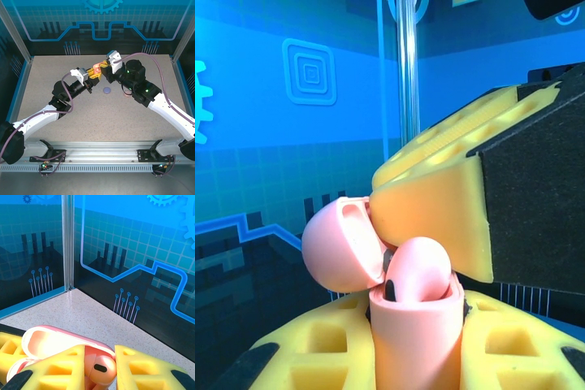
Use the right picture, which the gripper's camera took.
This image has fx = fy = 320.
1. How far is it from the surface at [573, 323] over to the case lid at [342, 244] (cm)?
about 76.9 centimetres
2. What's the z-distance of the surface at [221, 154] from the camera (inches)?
about 20.3 inches
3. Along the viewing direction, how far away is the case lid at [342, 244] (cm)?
about 6.5 centimetres
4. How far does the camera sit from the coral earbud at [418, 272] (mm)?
about 67 millimetres
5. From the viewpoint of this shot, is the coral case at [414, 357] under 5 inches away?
yes
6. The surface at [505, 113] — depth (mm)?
about 89 millimetres
